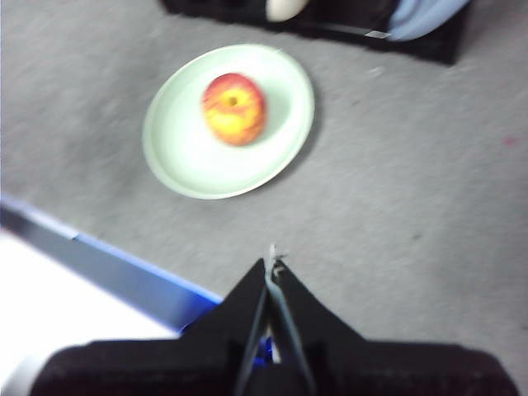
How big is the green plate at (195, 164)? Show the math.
Actual size ≈ 20.9 cm
Edge pixels: (147, 162), (309, 81)
Size in the image = √((309 − 147)² + (162 − 81)²) = 181 px
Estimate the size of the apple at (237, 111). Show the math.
Actual size ≈ 7.4 cm
Edge pixels: (213, 80), (256, 136)
Size in the image = √((256 − 213)² + (136 − 80)²) = 71 px
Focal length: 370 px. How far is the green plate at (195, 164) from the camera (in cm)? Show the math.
Distance = focal length × actual size / size in the image = 370 × 20.9 / 181 = 42.7 cm
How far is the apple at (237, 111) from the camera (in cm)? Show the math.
Distance = focal length × actual size / size in the image = 370 × 7.4 / 71 = 38.6 cm
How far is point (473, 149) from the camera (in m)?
0.375
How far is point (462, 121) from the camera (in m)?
0.388
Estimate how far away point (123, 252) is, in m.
0.424
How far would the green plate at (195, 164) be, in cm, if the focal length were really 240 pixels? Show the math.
Distance = focal length × actual size / size in the image = 240 × 20.9 / 181 = 27.7 cm
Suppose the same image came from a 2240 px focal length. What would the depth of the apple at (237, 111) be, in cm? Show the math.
Distance = focal length × actual size / size in the image = 2240 × 7.4 / 71 = 233.5 cm
